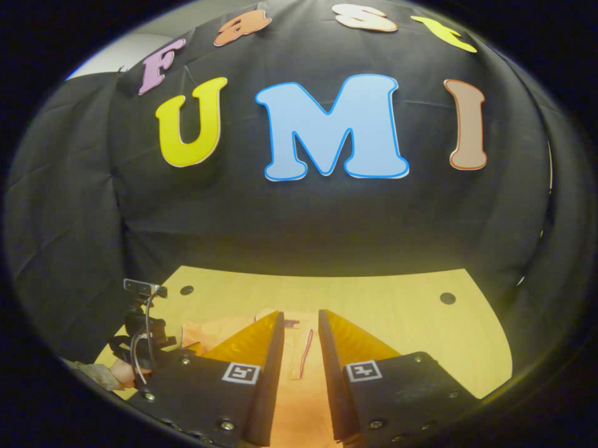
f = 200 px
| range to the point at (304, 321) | 46.0 cm. |
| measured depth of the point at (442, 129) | 36.1 cm. |
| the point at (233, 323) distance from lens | 44.4 cm. |
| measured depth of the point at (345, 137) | 43.8 cm. |
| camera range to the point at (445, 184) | 43.2 cm. |
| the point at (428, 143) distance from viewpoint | 39.1 cm. |
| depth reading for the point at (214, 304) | 52.9 cm. |
